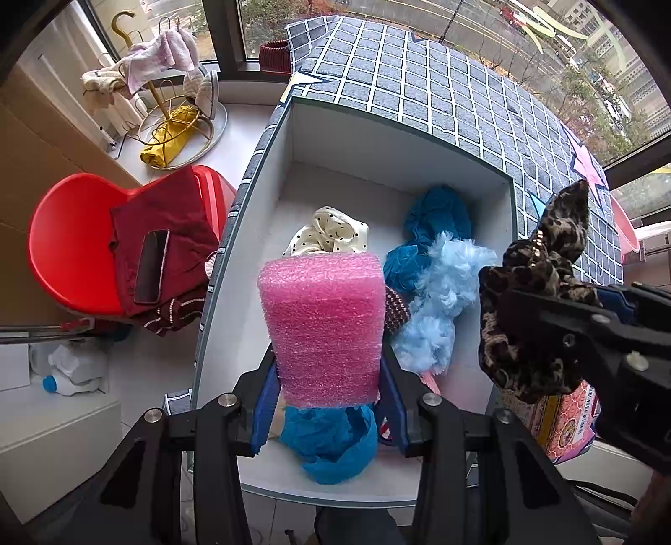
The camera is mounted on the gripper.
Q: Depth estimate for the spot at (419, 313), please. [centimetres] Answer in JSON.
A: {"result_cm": 20.0}
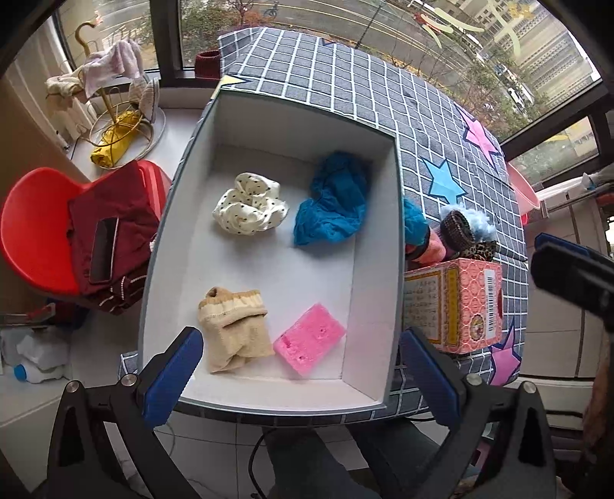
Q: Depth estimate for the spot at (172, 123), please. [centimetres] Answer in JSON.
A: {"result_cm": 81.2}
